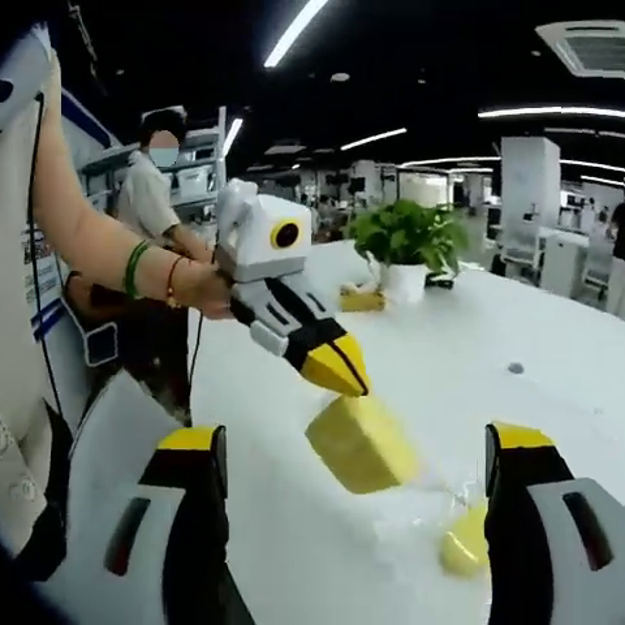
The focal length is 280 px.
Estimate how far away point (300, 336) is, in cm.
20.4
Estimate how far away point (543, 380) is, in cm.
44.8
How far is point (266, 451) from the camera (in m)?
0.360
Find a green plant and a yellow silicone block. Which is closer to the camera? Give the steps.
Green plant: at (402, 233), depth ≈ 71.9 cm
Yellow silicone block: at (357, 436), depth ≈ 19.2 cm
Depths: 19.2 < 71.9
Closer to the camera: yellow silicone block
